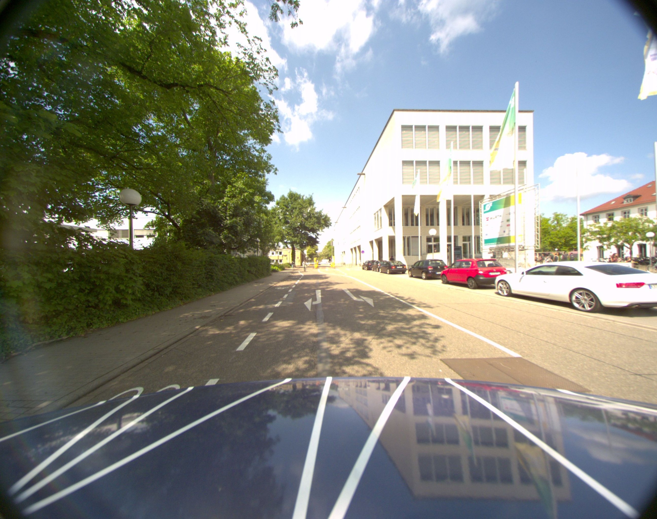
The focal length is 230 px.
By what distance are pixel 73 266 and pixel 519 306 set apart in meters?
12.6

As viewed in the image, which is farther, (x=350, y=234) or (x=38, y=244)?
(x=350, y=234)

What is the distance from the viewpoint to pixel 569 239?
71.7m

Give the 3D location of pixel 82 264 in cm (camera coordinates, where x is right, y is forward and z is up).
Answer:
(-546, 510, -6)

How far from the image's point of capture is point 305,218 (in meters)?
55.1

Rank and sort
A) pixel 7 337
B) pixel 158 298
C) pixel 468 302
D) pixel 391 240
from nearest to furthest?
pixel 7 337 → pixel 158 298 → pixel 468 302 → pixel 391 240

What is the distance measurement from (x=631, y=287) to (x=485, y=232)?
1093cm

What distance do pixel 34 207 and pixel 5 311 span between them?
6.84ft

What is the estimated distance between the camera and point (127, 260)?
243 inches

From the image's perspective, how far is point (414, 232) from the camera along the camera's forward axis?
32672 millimetres

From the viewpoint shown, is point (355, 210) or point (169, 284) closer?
point (169, 284)

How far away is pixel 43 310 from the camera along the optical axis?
177 inches

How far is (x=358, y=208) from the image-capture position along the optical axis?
5230 centimetres

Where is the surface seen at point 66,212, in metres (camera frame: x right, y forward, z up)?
(-5.81, 5.08, 1.10)

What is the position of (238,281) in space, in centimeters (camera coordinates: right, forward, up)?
(-567, 1438, -122)

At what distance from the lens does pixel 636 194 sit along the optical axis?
47.3 metres

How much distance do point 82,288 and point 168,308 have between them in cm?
289

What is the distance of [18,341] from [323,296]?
8364mm

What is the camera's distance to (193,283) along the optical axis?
10180 mm

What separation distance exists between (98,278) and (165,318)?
2216 millimetres

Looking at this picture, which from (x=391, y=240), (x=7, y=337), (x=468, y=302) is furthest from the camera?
(x=391, y=240)

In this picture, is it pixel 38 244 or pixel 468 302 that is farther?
pixel 468 302

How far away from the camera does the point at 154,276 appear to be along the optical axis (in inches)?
283
